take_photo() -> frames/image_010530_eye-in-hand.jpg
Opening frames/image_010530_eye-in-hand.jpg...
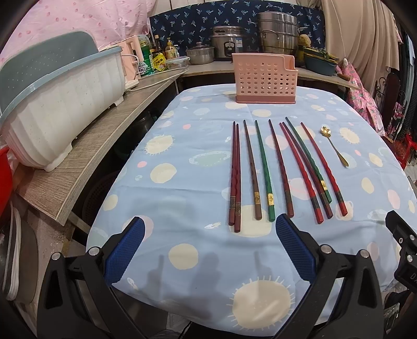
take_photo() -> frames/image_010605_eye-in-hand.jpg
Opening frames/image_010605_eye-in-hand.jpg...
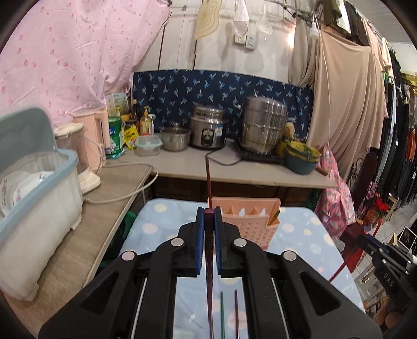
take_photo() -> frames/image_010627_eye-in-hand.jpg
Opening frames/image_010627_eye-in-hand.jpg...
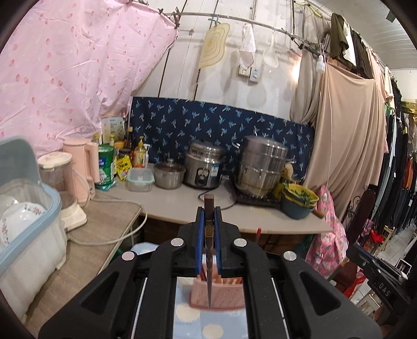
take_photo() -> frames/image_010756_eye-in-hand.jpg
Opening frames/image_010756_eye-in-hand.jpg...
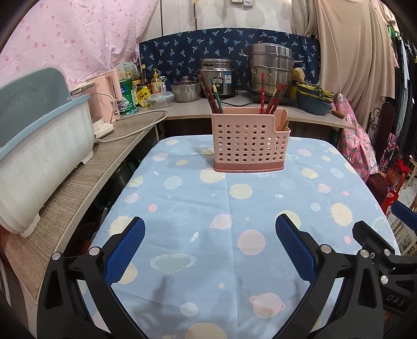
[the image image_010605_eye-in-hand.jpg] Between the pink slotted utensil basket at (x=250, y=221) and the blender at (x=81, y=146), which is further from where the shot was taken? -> blender
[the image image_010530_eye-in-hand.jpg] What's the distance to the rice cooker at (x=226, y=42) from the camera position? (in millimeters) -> 781
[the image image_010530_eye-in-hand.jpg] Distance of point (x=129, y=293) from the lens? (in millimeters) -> 131
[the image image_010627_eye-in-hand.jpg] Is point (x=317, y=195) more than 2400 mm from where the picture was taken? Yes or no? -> No
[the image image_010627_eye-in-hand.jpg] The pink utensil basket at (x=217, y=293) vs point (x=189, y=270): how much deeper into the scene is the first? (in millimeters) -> 212
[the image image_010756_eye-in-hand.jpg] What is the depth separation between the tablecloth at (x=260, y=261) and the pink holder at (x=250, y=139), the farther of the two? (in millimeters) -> 133
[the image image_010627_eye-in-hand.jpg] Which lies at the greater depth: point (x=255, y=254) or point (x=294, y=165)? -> point (x=294, y=165)
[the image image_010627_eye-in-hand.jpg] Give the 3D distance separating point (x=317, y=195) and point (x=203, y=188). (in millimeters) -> 926
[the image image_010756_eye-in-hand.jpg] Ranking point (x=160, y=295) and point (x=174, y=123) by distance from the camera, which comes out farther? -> point (x=174, y=123)
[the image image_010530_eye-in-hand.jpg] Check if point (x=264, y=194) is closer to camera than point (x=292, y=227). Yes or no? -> No
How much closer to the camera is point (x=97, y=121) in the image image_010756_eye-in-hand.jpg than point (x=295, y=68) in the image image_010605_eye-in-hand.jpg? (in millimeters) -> 524
